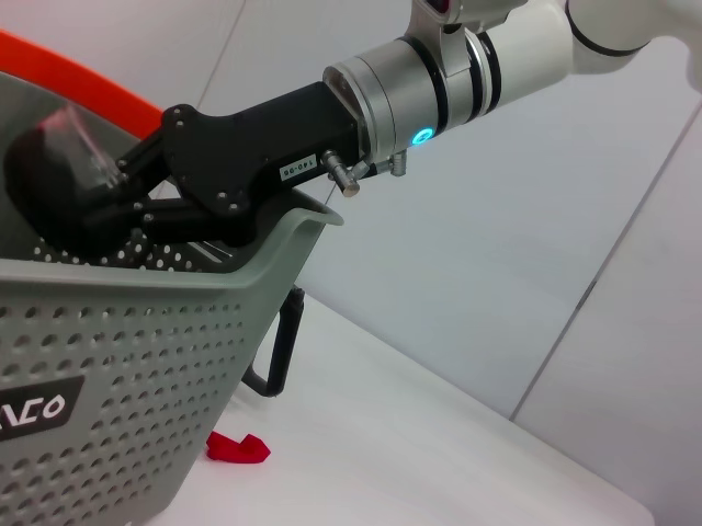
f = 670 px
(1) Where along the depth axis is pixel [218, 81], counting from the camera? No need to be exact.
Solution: 97cm
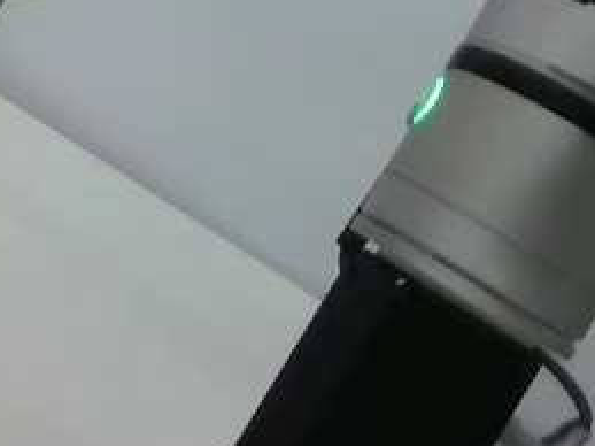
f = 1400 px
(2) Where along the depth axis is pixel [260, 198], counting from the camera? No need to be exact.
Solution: 91cm
